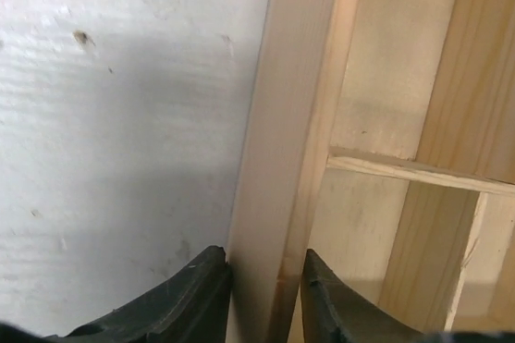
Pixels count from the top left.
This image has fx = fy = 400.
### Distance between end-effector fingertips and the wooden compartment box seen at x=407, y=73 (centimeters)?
roughly 9.6 centimeters

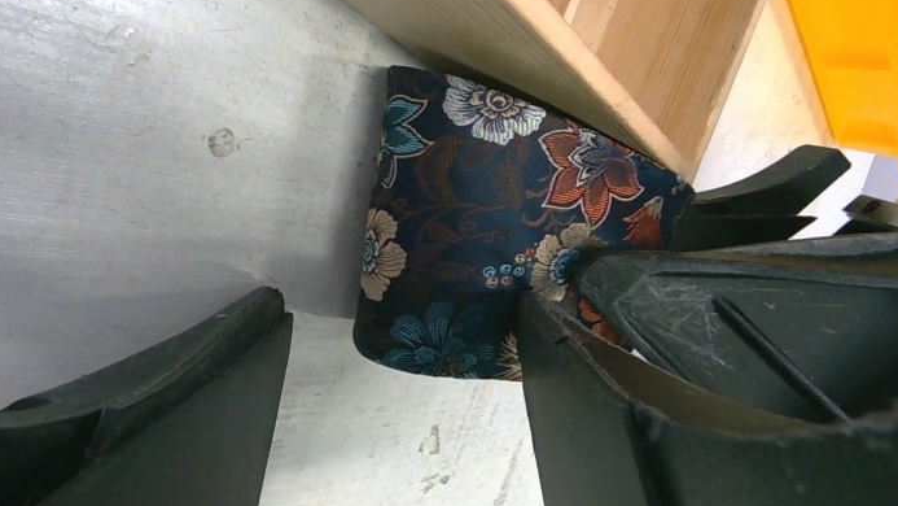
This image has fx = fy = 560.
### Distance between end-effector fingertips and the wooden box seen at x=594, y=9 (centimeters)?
roughly 13.4 centimeters

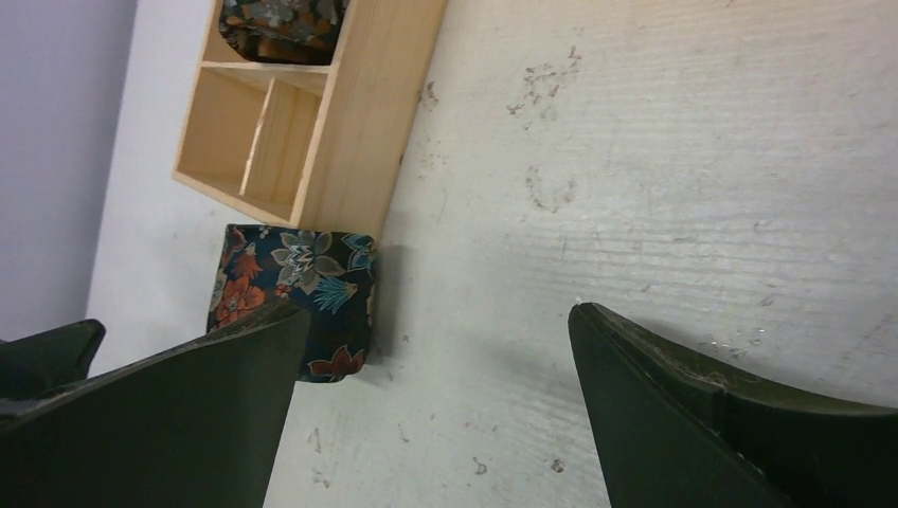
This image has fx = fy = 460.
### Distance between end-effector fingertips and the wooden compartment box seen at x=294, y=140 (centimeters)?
roughly 18.6 centimeters

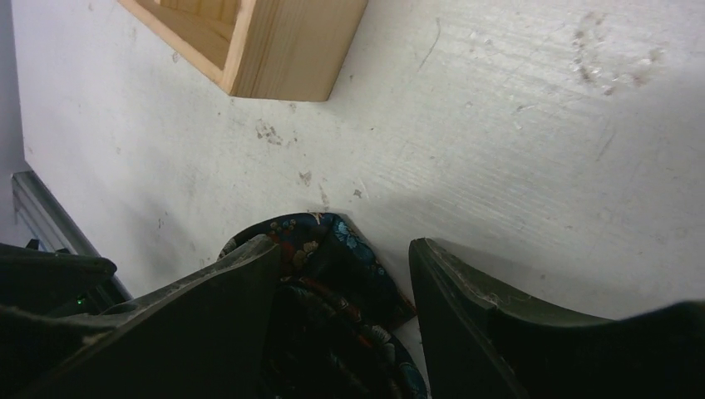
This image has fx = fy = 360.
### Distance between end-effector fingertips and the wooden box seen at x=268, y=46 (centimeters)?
roughly 8.0 centimeters

